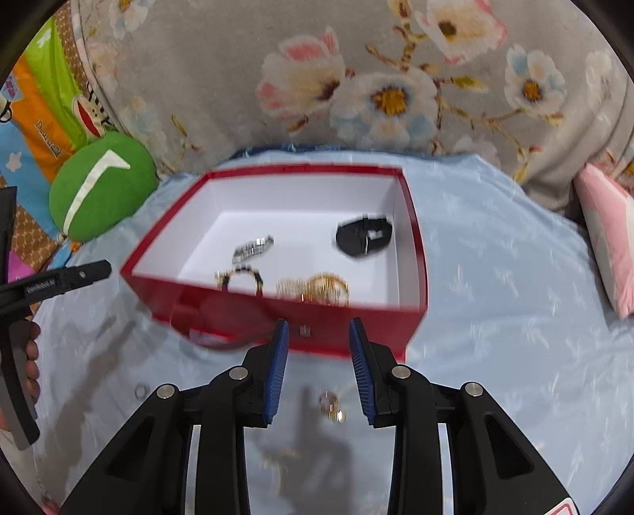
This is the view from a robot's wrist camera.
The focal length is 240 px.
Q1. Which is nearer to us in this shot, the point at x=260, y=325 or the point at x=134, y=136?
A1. The point at x=260, y=325, it seems.

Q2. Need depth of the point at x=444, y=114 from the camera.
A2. 0.367 meters from the camera.

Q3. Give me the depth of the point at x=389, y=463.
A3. It's roughly 0.156 meters from the lens.

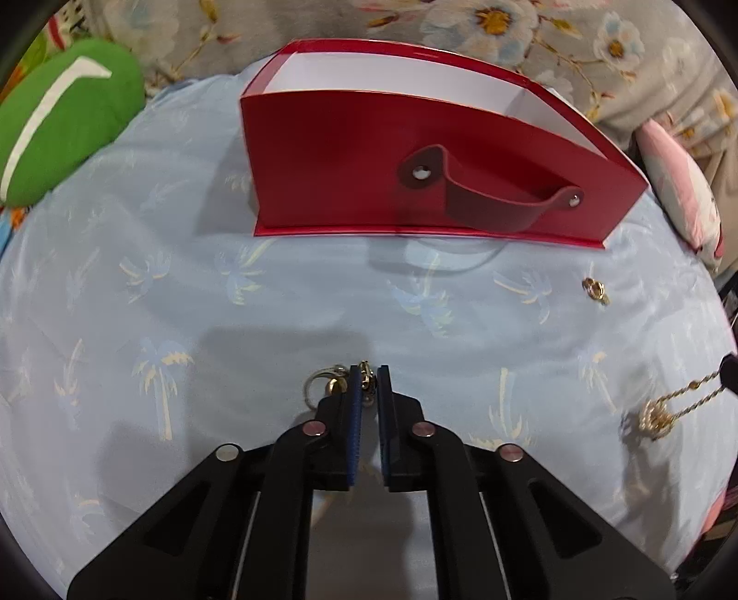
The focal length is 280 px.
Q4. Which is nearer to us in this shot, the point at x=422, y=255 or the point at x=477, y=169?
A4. The point at x=477, y=169, it seems.

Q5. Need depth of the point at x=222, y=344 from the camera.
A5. 0.129 meters from the camera.

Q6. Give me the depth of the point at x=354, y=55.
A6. It's roughly 0.243 meters from the lens.

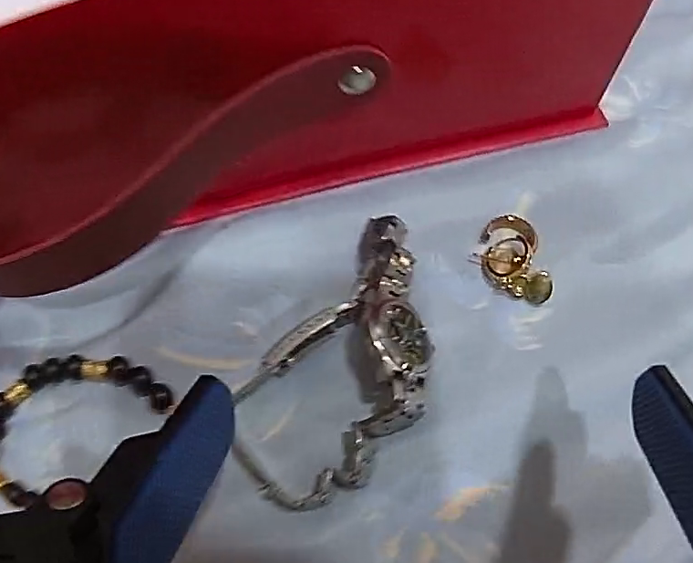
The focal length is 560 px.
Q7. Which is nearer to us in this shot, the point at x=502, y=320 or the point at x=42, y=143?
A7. The point at x=42, y=143, it seems.

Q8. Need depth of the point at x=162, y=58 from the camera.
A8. 0.119 meters from the camera.

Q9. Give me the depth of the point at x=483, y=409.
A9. It's roughly 0.153 meters from the lens.

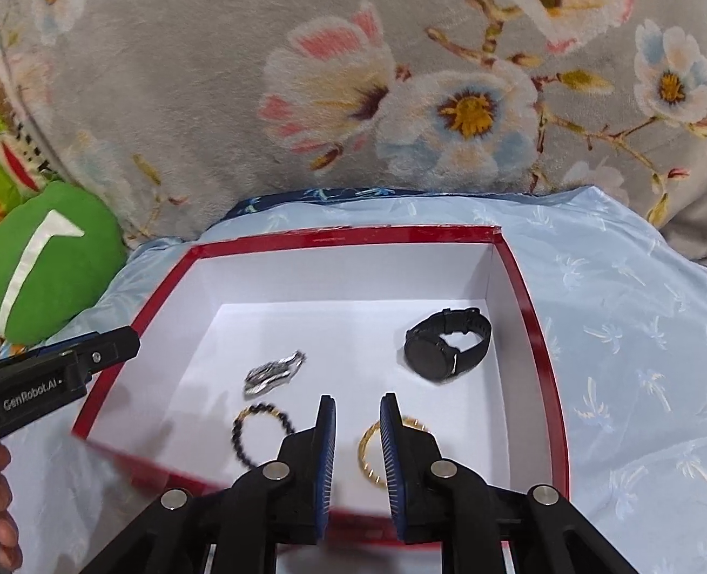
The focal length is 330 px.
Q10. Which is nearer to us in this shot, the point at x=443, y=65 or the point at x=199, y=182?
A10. The point at x=443, y=65, it seems.

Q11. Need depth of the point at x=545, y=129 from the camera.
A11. 0.348 meters from the camera.

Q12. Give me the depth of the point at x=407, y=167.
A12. It's roughly 0.434 meters from the lens.

